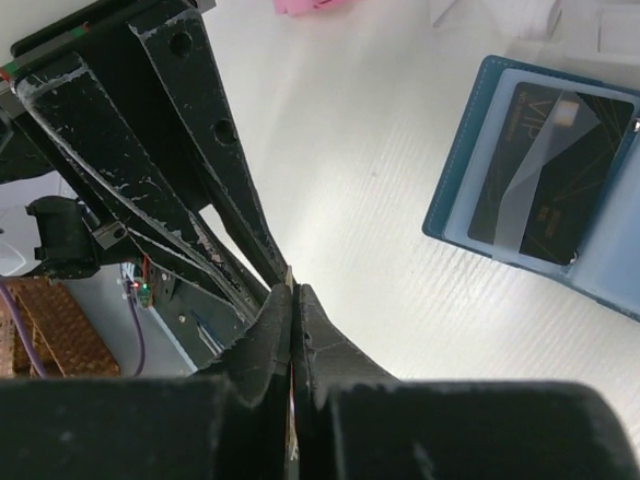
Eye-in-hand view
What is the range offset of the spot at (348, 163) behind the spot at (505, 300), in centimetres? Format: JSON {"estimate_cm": 7.2}
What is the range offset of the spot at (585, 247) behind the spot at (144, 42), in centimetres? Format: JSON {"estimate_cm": 10.9}
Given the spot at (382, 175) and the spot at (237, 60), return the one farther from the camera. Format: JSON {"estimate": "spot at (237, 60)"}
